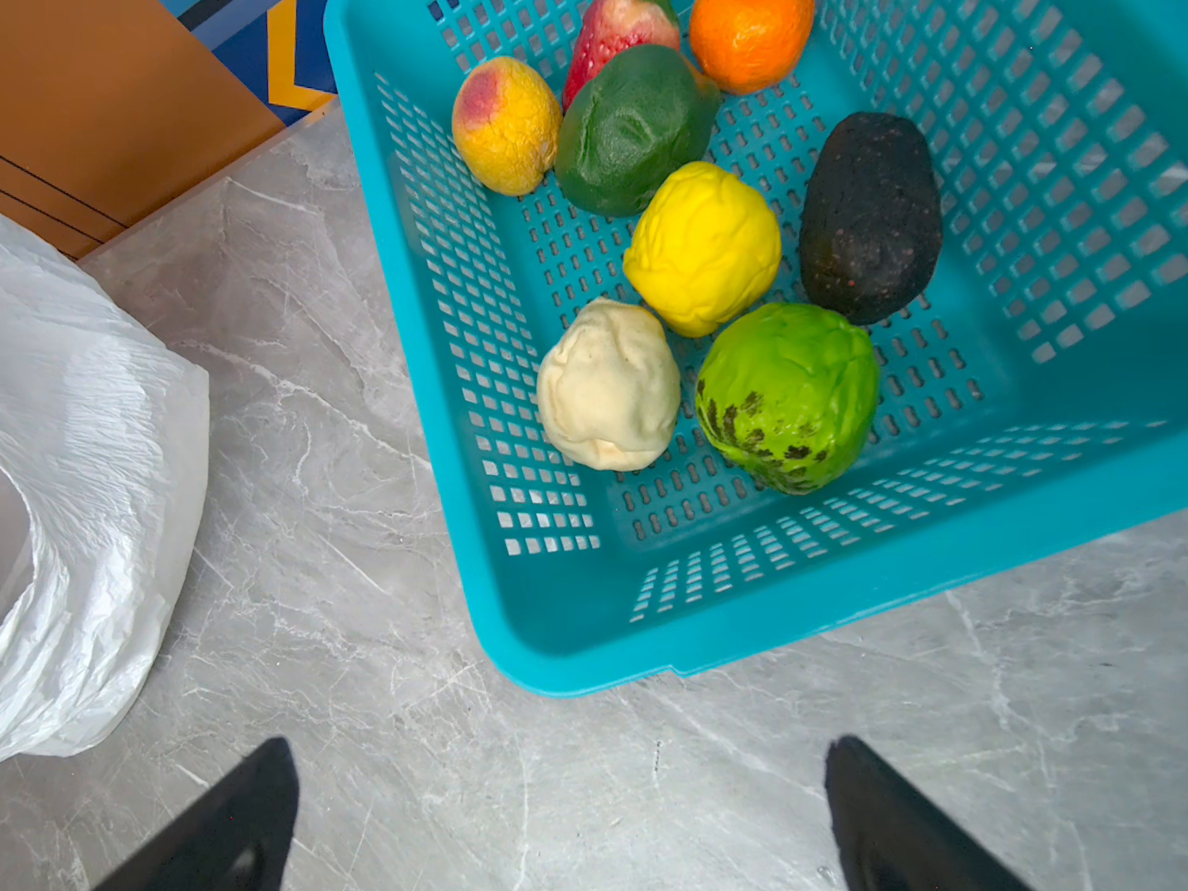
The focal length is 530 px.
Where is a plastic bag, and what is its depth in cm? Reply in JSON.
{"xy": [15, 420], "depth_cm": 28.0}
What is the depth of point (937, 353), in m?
0.248
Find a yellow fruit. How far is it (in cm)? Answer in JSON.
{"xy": [706, 252], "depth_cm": 22.7}
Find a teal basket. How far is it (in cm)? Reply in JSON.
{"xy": [1108, 361], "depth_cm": 19.1}
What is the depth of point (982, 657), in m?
0.224
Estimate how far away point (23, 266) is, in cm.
29.1
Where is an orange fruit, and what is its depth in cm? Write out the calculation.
Location: (748, 37)
Edge pixels: (691, 47), (804, 47)
Size in pixels = 804 − 691 = 113 px
True size ≈ 5.7 cm
Depth = focal length × true size ÷ size in pixels = 530 × 5.7 ÷ 113 = 26.7 cm
